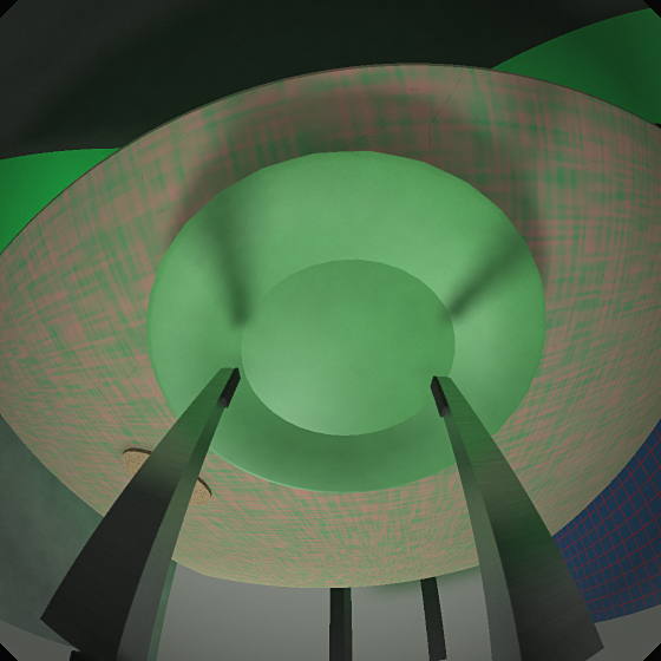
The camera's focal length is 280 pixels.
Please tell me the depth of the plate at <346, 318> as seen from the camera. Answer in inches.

About 4.9 inches.

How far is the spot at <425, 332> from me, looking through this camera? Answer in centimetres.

The depth is 12.8 centimetres.

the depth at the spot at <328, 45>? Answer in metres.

Somewhere near 0.365 metres.

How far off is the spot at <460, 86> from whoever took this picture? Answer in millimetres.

It's 74 millimetres away.

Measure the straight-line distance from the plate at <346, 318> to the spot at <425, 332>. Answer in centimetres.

~3.8 centimetres

